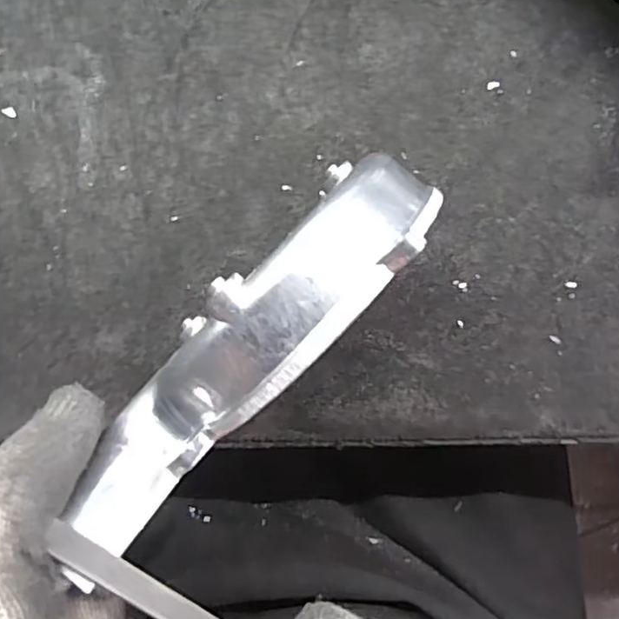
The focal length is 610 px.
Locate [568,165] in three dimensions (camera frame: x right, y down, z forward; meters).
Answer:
(0.138, -0.077, 0.332)

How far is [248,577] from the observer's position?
14.64 inches

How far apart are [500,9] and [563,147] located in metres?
0.082

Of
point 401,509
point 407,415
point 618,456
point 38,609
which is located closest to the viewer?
point 38,609

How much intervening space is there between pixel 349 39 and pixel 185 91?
0.093 m

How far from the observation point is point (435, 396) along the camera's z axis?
32.5 cm

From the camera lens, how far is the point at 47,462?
18.5 centimetres

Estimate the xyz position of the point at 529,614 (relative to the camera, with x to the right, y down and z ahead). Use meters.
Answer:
(0.140, 0.195, 0.393)

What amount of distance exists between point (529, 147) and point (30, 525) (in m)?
0.294

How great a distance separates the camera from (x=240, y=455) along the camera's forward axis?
0.451m

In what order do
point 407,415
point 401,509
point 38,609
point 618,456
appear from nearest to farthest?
point 38,609
point 407,415
point 401,509
point 618,456

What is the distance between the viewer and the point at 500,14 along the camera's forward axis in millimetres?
336

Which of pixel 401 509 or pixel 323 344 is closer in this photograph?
pixel 323 344

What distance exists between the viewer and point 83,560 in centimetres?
17.9

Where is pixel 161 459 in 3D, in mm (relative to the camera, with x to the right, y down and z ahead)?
(-52, 53, 213)

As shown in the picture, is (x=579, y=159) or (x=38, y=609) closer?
(x=38, y=609)

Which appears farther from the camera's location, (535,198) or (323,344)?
(535,198)

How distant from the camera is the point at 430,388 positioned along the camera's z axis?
325 millimetres

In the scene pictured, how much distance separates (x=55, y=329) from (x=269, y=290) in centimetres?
19.5

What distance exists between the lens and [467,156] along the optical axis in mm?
332

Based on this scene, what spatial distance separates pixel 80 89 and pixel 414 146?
7.30 inches

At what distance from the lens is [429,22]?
33.6 cm

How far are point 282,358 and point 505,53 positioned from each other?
9.65 inches
